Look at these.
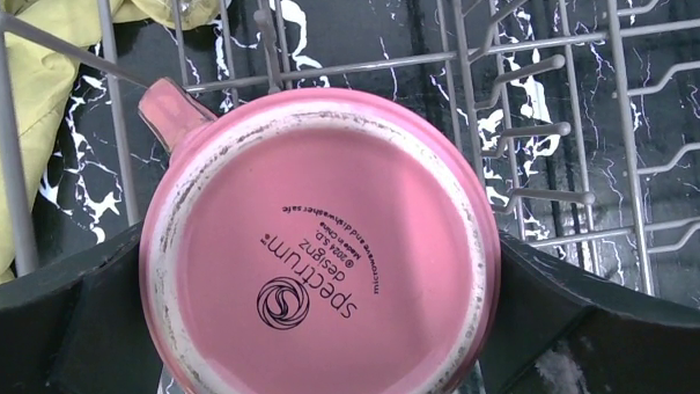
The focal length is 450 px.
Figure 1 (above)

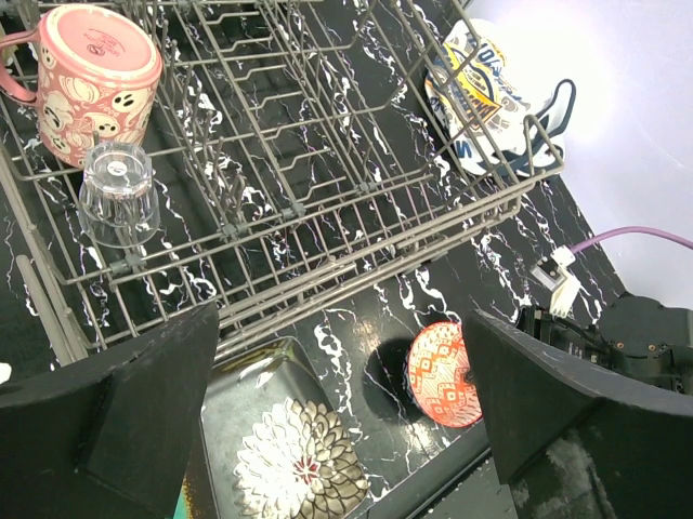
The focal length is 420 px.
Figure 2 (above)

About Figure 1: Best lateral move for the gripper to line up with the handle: left.
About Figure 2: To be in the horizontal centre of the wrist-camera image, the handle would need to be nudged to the right.
